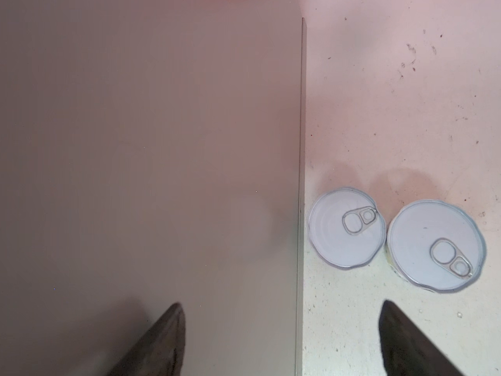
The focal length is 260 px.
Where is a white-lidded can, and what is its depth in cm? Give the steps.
Pixel: (345, 220)
Opposite edges: (313, 246), (378, 211)
Span in the image = √((378 − 313)² + (246 − 211)²) = 74 px
Actual span ≈ 6.9 cm
Distance = focal length × actual span / span in the image = 260 × 6.9 / 74 = 24.2 cm
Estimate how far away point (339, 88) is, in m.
0.365
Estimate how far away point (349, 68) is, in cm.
36.9
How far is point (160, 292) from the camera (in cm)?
9.9
